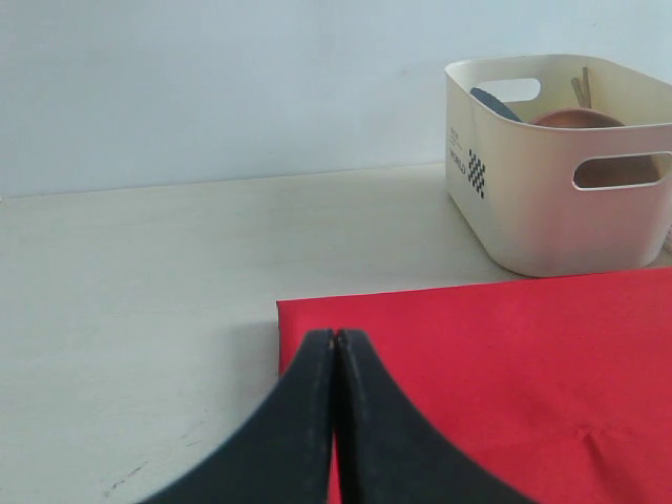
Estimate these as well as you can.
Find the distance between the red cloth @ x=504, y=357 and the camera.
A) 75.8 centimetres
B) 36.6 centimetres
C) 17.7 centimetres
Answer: B
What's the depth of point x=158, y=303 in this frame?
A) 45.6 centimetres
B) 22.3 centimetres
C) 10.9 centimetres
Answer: A
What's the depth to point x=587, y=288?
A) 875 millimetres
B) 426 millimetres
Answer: B
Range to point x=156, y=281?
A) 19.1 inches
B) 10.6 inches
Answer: A
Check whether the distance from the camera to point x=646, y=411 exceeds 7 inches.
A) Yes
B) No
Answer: A
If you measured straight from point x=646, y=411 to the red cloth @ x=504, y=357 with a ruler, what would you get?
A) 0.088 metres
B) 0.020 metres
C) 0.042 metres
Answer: A
